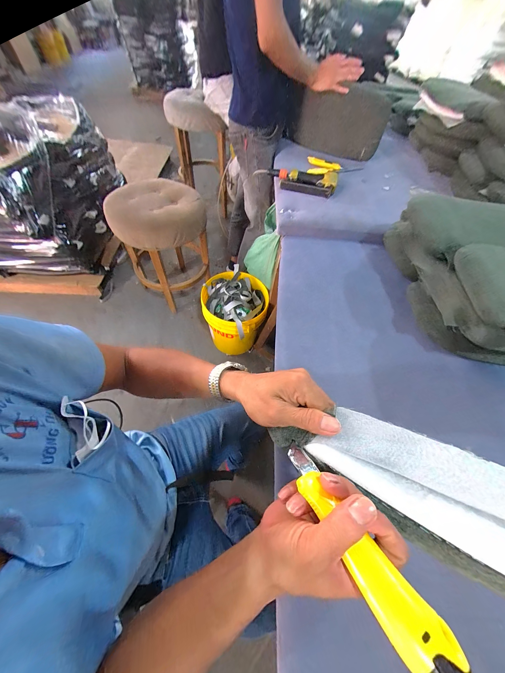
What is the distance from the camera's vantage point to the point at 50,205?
1.18 m

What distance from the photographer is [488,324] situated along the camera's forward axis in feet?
1.27

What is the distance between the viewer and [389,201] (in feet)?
2.71

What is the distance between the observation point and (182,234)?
1.04 metres

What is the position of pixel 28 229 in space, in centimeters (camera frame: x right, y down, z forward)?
(-114.0, -54.5, 111.4)

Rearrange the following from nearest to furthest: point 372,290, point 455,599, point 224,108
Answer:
point 455,599, point 372,290, point 224,108

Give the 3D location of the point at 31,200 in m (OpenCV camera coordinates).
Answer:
(-1.132, -0.699, 1.122)

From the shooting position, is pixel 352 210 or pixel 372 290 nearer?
pixel 372 290

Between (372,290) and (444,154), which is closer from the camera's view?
(372,290)

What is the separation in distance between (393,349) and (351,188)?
25.68 inches

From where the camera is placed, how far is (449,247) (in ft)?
1.53

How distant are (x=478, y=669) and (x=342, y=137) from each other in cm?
137.3

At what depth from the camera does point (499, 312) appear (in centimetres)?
36.8

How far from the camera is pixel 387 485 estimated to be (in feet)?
0.68

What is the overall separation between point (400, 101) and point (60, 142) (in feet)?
6.42

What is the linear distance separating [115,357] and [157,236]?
0.89 meters

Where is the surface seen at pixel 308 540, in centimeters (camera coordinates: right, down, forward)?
(4.3, 15.8, 17.0)

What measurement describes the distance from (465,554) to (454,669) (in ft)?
0.29

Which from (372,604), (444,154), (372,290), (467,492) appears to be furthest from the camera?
(444,154)

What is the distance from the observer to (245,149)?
2.962 ft

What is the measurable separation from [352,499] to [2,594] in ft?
0.81

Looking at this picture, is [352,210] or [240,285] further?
[240,285]

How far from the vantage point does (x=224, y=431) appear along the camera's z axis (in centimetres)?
62.1
